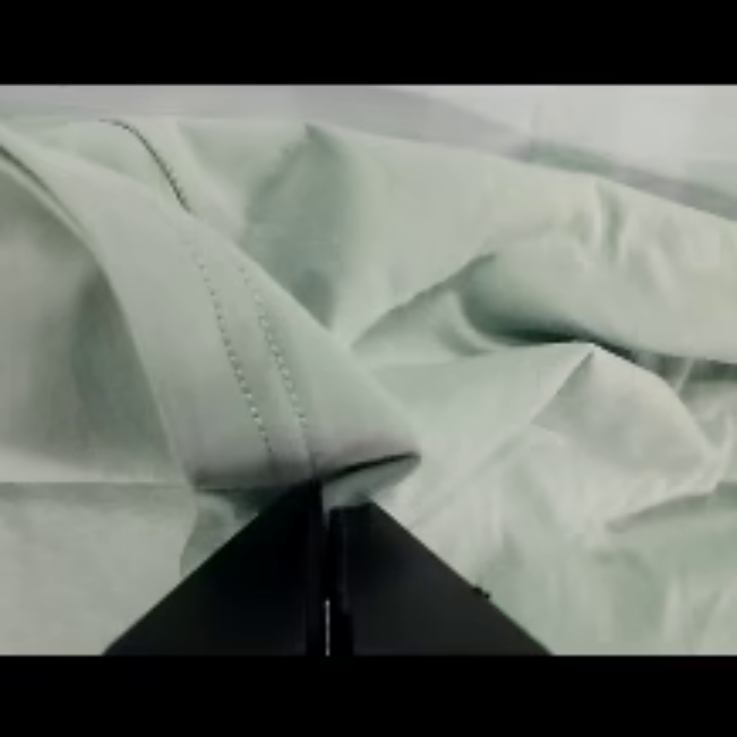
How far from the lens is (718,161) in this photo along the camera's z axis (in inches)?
11.61

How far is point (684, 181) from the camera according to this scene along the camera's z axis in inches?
11.31

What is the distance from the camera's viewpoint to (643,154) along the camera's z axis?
27.2 centimetres

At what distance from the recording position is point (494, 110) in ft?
0.761

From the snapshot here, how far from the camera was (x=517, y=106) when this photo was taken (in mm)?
236
